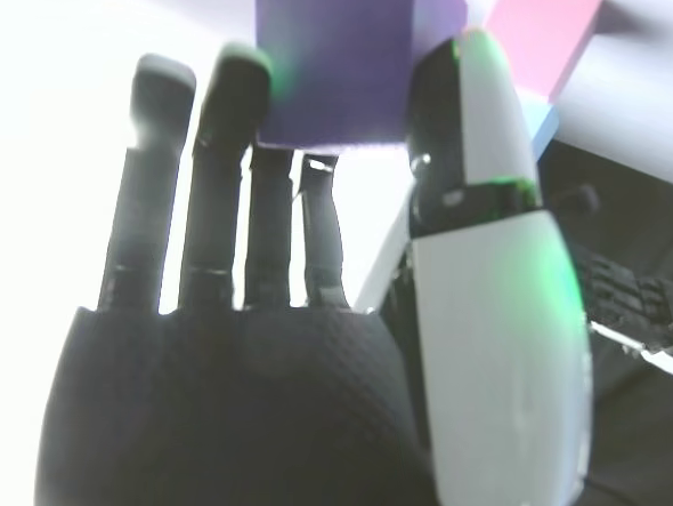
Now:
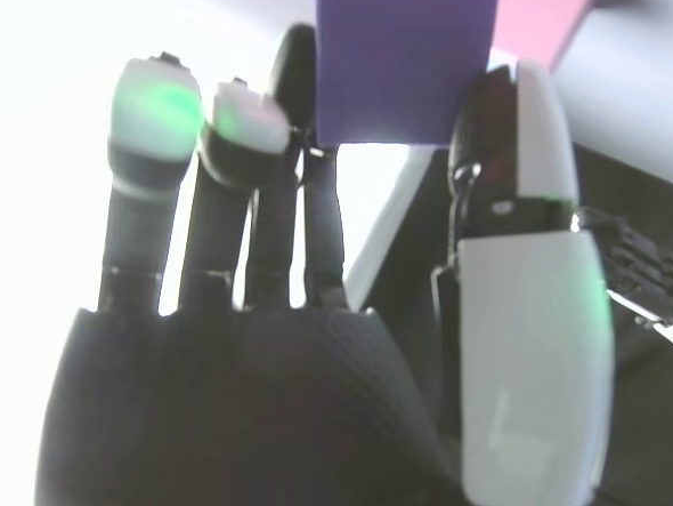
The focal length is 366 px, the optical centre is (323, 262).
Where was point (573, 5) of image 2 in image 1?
[576, 32]
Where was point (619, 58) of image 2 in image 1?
[624, 77]
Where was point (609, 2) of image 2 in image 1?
[612, 29]
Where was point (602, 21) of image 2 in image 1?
[607, 46]
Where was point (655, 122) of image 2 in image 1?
[662, 134]
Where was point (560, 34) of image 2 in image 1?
[564, 64]
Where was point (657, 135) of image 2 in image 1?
[664, 145]
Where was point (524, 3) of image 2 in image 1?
[527, 35]
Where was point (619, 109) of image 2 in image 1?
[626, 121]
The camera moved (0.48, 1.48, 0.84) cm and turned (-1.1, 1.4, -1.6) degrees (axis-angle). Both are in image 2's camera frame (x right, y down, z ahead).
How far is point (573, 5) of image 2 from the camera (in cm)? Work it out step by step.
Match in image 1: (576, 32)
Lens distortion: too large to triangulate
Depth by eye: about 20.7 cm
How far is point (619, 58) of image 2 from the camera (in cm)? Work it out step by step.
Match in image 1: (624, 77)
Lens distortion: too large to triangulate
Depth by eye: about 29.3 cm
